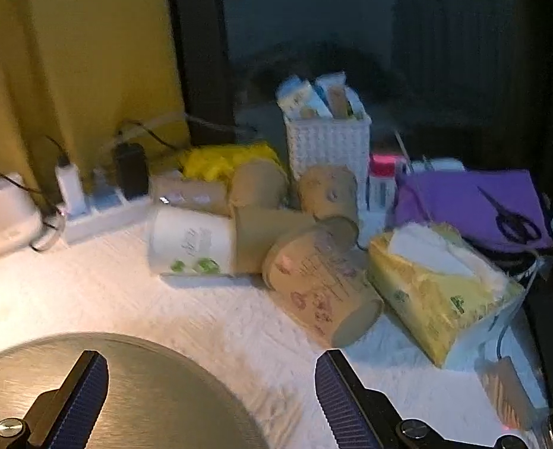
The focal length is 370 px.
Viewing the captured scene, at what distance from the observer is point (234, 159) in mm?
462

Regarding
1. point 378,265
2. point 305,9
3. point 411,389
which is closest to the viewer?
point 411,389

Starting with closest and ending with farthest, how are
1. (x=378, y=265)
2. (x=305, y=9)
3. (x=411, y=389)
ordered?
(x=411, y=389), (x=378, y=265), (x=305, y=9)

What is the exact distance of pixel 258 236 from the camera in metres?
0.33

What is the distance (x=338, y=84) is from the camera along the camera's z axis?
42.8 centimetres

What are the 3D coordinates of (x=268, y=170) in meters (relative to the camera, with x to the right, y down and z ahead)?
(-0.009, -0.064, 0.430)

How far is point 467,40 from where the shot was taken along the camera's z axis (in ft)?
1.95

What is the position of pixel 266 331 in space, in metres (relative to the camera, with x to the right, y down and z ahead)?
(-0.007, 0.090, 0.299)

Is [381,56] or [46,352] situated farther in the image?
[381,56]

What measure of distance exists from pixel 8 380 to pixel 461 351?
378mm

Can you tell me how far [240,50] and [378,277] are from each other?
43.1 cm

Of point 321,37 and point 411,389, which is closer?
point 411,389

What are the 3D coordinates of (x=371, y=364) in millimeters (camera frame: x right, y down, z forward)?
(77, 106, 263)

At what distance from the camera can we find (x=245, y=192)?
397mm

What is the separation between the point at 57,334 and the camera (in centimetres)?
28.5

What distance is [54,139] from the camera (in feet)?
1.44

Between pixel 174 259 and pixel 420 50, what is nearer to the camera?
pixel 174 259

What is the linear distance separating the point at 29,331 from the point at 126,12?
403 millimetres

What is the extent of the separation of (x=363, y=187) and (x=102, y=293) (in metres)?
0.33

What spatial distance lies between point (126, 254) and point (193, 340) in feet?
0.55

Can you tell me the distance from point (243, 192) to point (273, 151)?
12.0 cm

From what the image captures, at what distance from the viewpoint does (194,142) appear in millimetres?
514

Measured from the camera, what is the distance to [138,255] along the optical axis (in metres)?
0.40
